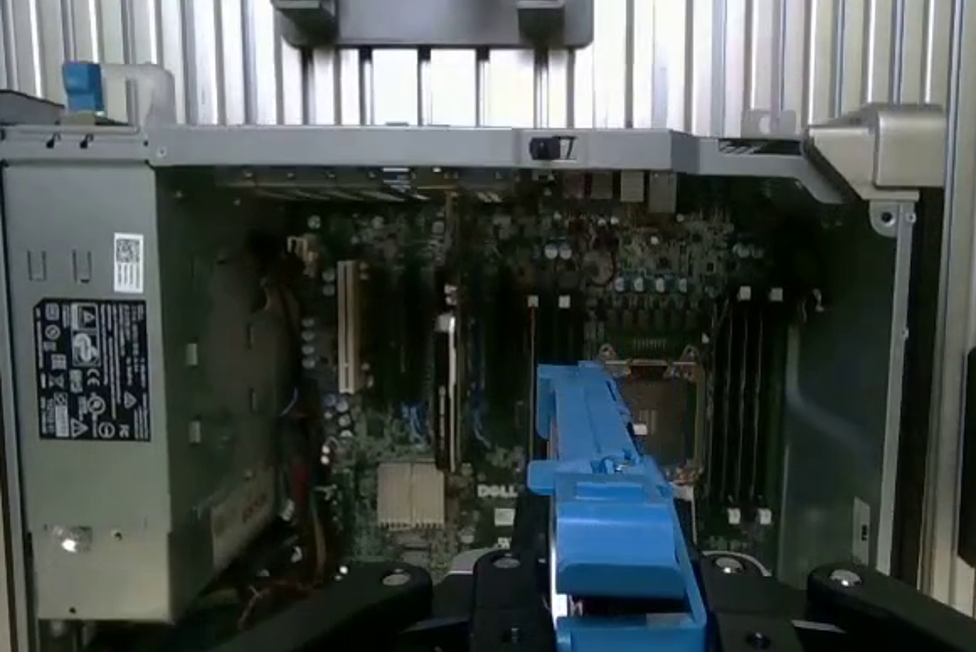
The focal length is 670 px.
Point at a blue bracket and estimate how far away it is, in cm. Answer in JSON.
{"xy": [618, 541], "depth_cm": 10.8}
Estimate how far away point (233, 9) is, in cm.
44.0
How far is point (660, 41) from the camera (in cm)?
44.2
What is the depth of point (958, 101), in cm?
44.5
